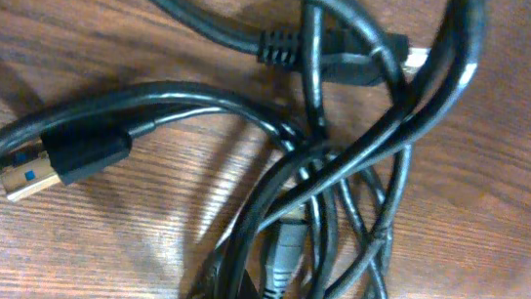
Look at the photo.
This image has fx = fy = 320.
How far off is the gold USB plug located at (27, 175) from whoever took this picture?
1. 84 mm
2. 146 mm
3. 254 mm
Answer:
1.
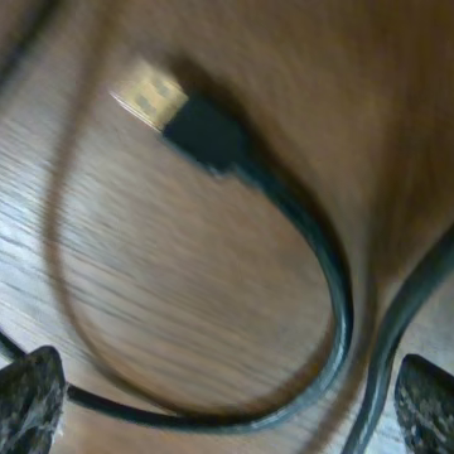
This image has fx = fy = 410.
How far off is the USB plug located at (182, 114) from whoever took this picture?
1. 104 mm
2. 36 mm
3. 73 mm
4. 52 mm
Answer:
1.
